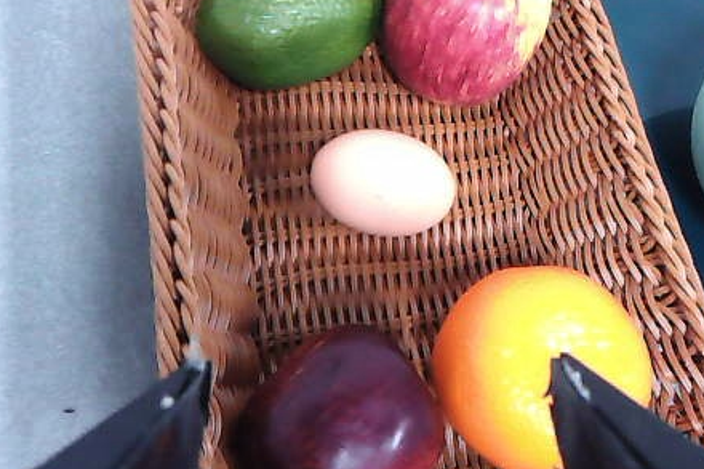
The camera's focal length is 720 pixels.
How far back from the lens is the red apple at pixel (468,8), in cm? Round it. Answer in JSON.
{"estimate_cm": 29}

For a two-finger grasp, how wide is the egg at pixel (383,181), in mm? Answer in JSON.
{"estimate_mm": 59}

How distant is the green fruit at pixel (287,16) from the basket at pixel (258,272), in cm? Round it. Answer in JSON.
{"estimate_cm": 11}

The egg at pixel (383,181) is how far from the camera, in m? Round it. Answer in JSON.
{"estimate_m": 0.29}

